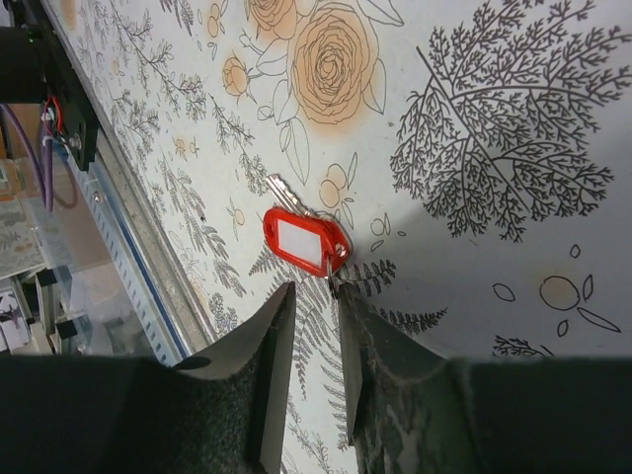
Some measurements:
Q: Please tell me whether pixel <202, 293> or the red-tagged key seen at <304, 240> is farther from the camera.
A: pixel <202, 293>
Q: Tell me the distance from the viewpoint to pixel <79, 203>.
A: approx. 0.428 meters
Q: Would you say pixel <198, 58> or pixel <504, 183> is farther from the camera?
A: pixel <198, 58>
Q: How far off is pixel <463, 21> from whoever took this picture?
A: approx. 0.097 meters
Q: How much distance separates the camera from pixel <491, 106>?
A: approx. 0.098 meters
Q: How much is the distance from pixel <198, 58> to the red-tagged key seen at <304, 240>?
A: approx. 0.107 meters
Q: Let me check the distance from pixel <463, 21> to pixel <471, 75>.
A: approx. 0.013 meters
